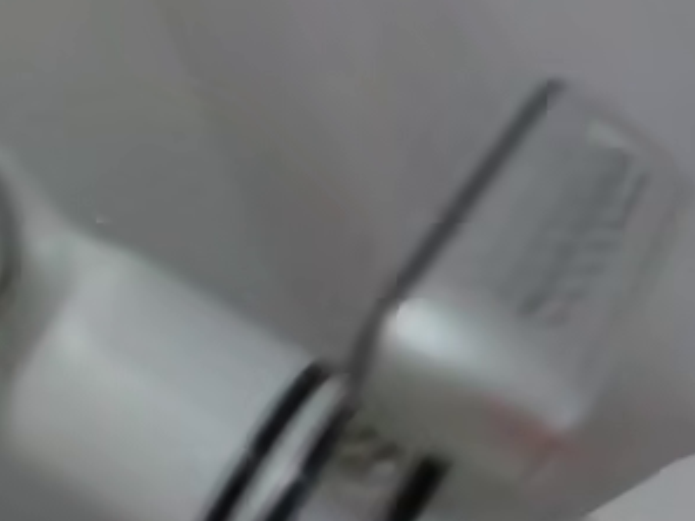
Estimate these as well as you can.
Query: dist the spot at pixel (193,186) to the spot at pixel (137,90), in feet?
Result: 0.4 feet
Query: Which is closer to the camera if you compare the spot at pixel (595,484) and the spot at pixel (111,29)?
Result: the spot at pixel (595,484)
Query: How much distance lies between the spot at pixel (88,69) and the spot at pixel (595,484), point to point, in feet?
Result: 2.1 feet
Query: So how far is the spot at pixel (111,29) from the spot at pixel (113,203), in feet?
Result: 0.5 feet
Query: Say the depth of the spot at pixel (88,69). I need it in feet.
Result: 4.4 feet
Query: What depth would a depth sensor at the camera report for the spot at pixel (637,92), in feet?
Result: 2.4 feet
